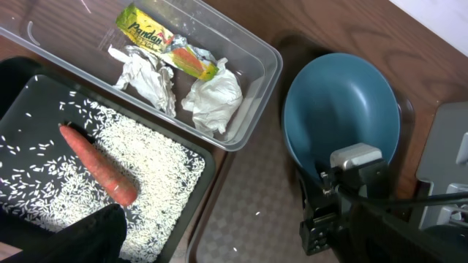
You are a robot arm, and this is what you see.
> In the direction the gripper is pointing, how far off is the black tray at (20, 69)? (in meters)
0.205
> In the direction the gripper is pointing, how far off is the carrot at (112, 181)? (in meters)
0.164
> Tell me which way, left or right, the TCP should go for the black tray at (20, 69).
left
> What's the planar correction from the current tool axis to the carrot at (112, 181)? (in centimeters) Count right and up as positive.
-15.1, -11.1
